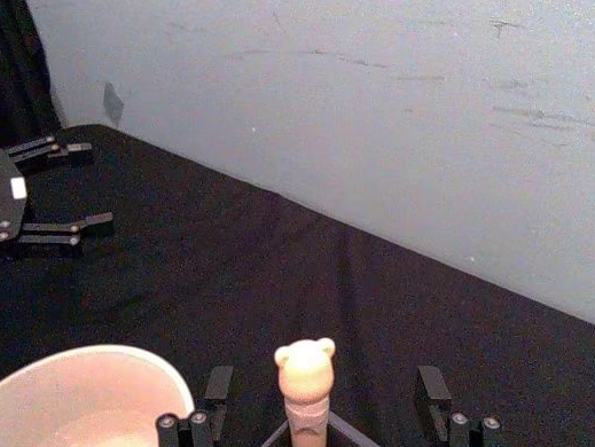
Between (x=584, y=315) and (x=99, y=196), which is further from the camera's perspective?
(x=99, y=196)

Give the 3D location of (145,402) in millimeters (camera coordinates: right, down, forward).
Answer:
(-95, 111, 277)

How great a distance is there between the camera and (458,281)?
0.416m

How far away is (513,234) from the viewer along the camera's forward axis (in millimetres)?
392

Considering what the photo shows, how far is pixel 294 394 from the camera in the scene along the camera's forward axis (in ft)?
0.508

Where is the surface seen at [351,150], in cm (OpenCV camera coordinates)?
(5.6, -7.5, 47.0)

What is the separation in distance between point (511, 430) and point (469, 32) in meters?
0.289

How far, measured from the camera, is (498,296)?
397 mm

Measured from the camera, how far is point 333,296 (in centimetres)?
40.8

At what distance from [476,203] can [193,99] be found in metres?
0.392

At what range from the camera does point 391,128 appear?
428mm

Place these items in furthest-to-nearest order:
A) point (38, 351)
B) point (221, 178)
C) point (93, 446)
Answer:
point (221, 178) → point (38, 351) → point (93, 446)

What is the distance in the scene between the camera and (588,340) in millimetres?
350

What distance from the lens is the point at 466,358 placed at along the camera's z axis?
342mm

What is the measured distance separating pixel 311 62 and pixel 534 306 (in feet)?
1.016

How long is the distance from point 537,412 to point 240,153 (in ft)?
1.436

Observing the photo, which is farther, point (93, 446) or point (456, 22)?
point (456, 22)

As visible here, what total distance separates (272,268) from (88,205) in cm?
27.6

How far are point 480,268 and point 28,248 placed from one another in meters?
0.380

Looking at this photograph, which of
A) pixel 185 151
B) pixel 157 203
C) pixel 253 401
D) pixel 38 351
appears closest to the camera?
pixel 253 401

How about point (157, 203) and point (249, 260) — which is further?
point (157, 203)

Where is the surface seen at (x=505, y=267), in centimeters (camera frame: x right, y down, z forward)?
(19.1, 4.1, 41.0)

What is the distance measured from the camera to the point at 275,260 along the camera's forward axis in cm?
45.6
